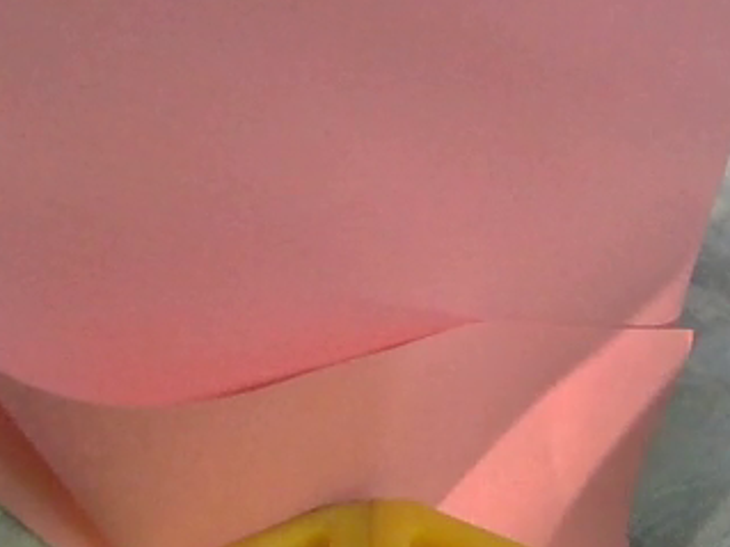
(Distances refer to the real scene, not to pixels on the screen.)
d(pixel (x=433, y=284), pixel (x=543, y=124)): 2.1 cm
dist pixel (x=60, y=133) to pixel (x=616, y=424): 8.7 cm
pixel (x=543, y=124) distance from lens: 9.7 cm
pixel (x=433, y=284) or pixel (x=616, y=424) farther away: pixel (x=616, y=424)
pixel (x=710, y=294) z-depth: 13.2 cm
nearer to lens (pixel (x=332, y=527) / pixel (x=60, y=133)): pixel (x=60, y=133)
depth at pixel (x=472, y=42): 8.6 cm
